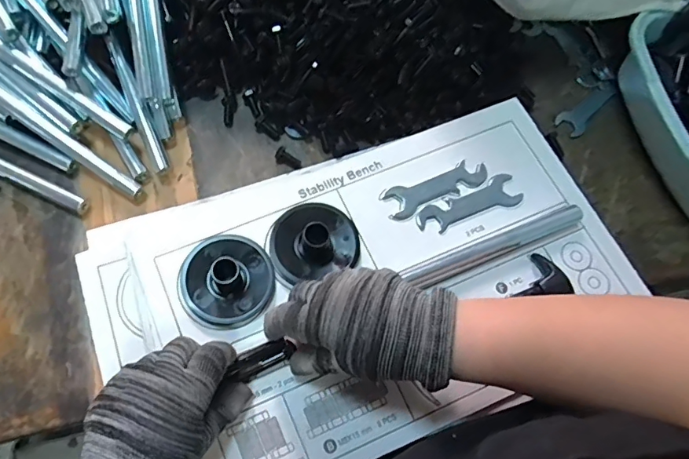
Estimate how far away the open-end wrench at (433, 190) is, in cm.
40.0
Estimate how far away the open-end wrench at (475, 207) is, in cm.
39.5
